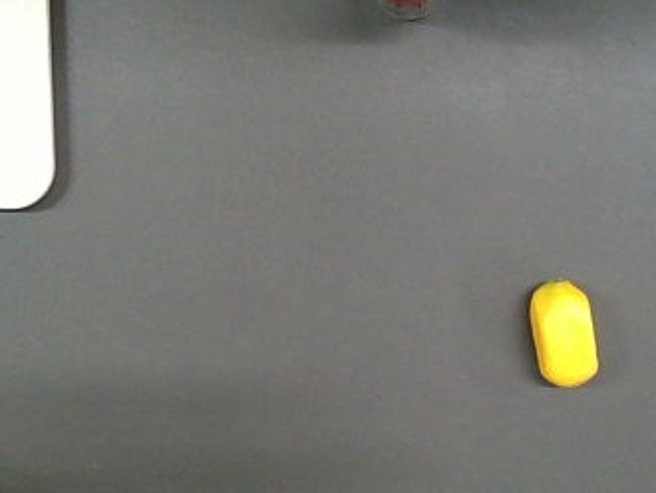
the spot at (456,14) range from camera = 58.0cm.
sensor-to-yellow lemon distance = 55.3cm.
